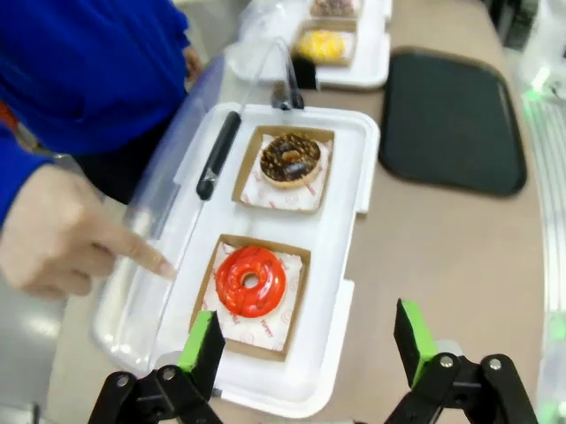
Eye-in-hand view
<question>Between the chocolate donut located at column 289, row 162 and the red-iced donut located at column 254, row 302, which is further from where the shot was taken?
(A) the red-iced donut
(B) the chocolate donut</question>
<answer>(B)</answer>
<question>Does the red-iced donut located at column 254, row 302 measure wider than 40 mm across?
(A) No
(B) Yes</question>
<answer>(B)</answer>
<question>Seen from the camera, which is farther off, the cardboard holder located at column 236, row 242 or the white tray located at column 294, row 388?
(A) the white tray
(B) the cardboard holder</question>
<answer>(B)</answer>
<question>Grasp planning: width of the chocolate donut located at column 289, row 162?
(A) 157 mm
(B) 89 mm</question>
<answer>(B)</answer>
